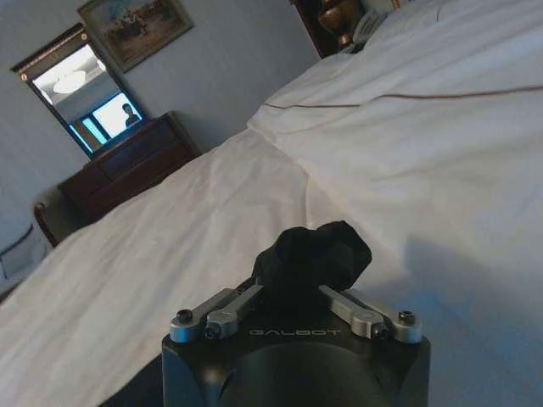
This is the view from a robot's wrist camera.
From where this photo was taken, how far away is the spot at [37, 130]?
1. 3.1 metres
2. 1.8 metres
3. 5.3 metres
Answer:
1
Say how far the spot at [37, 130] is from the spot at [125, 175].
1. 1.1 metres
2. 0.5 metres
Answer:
1
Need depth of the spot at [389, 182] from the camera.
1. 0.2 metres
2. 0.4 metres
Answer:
2
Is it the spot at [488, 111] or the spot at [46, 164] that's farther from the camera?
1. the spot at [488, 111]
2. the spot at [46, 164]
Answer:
2
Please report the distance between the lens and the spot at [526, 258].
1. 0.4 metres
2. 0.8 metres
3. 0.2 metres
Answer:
3
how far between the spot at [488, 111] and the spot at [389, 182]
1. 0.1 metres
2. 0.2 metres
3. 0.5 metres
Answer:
1
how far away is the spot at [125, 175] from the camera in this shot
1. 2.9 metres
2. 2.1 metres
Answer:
1
